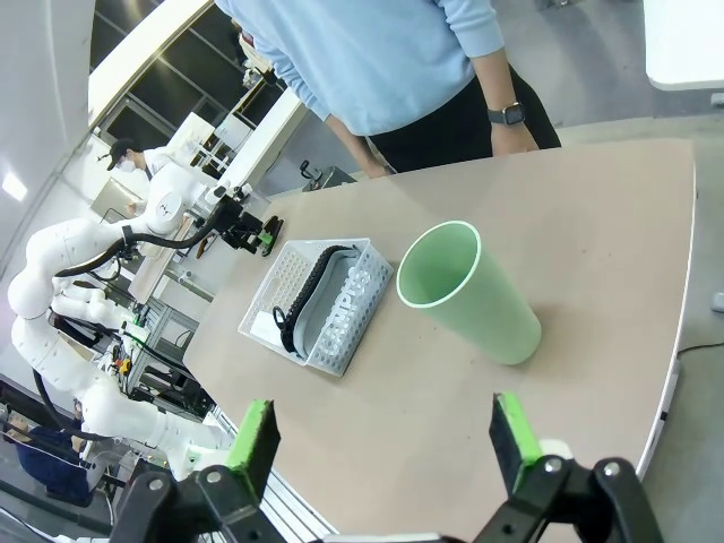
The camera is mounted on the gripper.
Which one is less deep in the scene, the spot at pixel [598, 35] or the spot at pixel [80, 41]? Answer: the spot at pixel [598, 35]
How far back from the lens is the spot at pixel [506, 208] (cm)? Answer: roughly 53.8 centimetres
Find the depth of the spot at pixel [359, 71]. (in cm) Answer: roughly 65.8 centimetres
